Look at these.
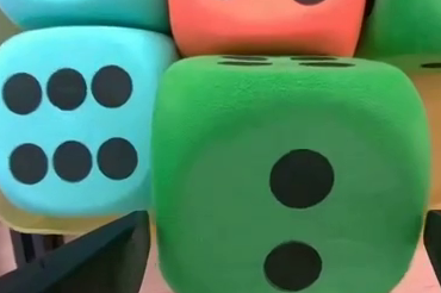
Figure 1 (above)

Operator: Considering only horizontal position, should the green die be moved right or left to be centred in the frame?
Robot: Left
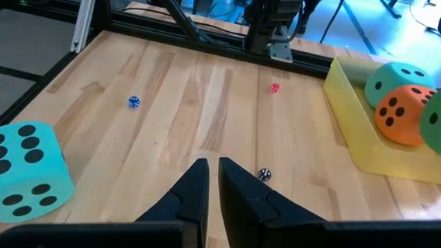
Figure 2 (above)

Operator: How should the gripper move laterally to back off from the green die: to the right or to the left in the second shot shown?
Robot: Left
